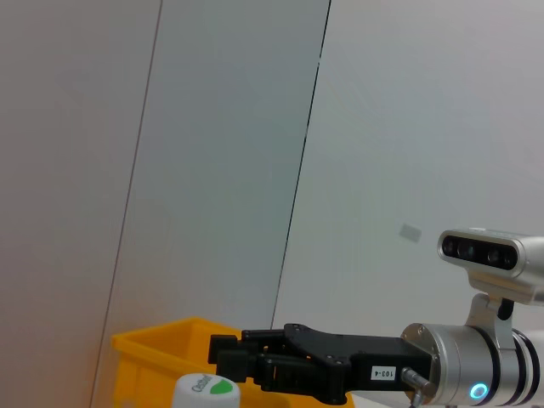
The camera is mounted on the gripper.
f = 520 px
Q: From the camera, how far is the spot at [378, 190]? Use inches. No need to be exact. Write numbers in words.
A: Thirty-three inches.
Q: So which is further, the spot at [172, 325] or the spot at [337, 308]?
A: The spot at [337, 308].
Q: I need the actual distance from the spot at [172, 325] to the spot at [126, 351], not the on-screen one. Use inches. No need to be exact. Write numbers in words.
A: Four inches.
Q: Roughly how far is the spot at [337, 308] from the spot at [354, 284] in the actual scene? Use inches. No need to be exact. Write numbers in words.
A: Two inches.
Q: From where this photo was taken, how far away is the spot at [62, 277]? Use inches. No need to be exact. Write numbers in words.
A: Eighteen inches.
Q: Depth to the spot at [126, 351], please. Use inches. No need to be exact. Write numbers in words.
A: Nineteen inches.
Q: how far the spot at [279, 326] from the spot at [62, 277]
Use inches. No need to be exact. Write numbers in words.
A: Twenty inches.
